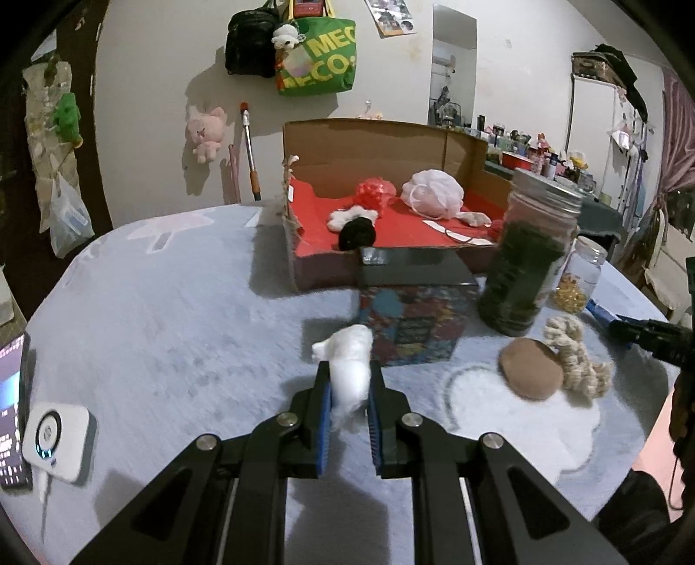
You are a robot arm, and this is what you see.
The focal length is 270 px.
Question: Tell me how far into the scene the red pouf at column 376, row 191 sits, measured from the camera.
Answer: The red pouf at column 376, row 191 is at a depth of 32.1 centimeters.

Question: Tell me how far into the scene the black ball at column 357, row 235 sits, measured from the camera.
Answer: The black ball at column 357, row 235 is at a depth of 24.9 centimeters.

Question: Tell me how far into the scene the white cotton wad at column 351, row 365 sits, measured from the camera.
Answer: The white cotton wad at column 351, row 365 is at a depth of 10.7 centimeters.

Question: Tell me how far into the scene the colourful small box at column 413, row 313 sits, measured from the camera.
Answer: The colourful small box at column 413, row 313 is at a depth of 14.3 centimeters.

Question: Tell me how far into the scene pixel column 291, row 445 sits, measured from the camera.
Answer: Pixel column 291, row 445 is at a depth of 7.3 centimeters.

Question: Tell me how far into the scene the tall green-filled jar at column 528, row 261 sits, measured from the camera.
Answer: The tall green-filled jar at column 528, row 261 is at a depth of 15.6 centimeters.

